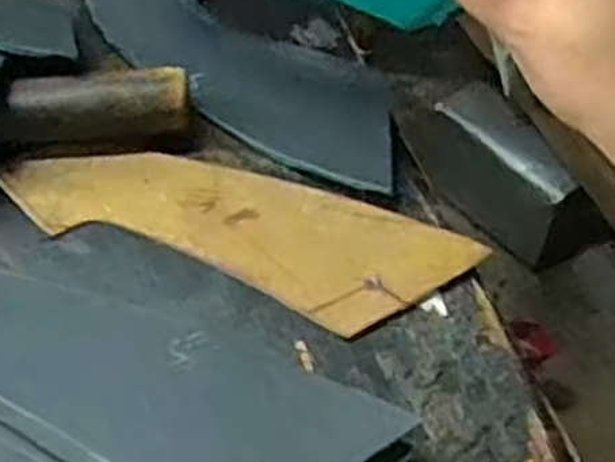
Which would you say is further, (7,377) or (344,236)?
(344,236)

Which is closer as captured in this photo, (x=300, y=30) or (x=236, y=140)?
(x=236, y=140)

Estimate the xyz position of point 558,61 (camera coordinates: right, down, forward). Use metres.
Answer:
(0.080, -0.054, 0.299)

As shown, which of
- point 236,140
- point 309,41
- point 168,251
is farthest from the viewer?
point 309,41

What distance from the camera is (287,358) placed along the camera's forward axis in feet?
1.090

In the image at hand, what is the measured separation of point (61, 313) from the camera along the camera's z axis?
339 millimetres

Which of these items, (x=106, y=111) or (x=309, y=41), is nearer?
(x=106, y=111)

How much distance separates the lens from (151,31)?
0.440 m

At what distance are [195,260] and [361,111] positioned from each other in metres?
0.105

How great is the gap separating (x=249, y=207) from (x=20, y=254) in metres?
0.089

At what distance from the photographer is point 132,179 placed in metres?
0.380

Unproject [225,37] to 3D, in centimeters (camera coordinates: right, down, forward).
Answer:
(-3.9, -9.2, 44.6)

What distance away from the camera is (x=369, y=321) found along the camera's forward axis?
1.126 feet

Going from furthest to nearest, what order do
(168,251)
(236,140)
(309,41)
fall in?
(309,41) > (236,140) > (168,251)

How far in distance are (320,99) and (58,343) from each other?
160 millimetres

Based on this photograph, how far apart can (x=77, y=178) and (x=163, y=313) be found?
0.240 feet

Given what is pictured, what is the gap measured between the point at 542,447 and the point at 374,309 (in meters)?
0.075

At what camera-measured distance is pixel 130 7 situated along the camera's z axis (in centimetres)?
44.7

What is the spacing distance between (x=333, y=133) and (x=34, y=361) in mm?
156

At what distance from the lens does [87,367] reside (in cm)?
32.5

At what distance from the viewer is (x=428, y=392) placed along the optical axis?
326 mm

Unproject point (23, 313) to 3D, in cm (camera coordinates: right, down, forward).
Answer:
(-10.1, 2.9, 33.7)

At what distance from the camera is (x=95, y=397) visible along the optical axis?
0.317 metres
